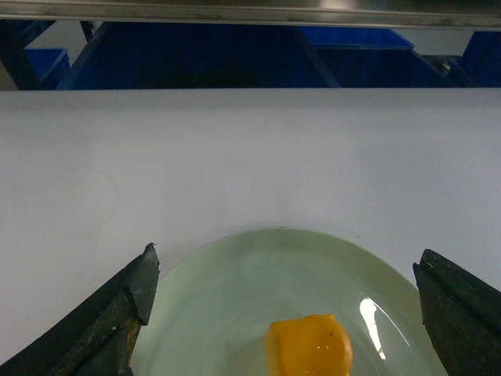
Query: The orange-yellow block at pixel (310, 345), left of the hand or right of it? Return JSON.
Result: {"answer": "right"}
